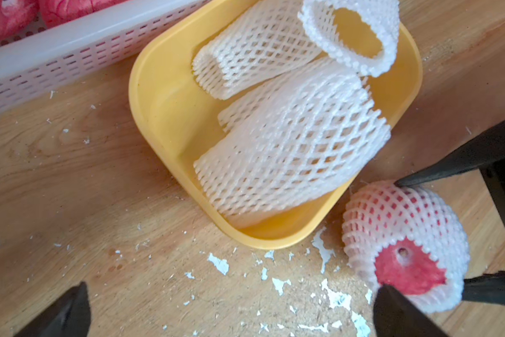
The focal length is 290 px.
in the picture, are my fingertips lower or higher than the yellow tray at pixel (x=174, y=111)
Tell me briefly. The fingertips are lower in the picture.
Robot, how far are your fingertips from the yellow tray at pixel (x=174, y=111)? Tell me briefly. My estimate: 18 centimetres.
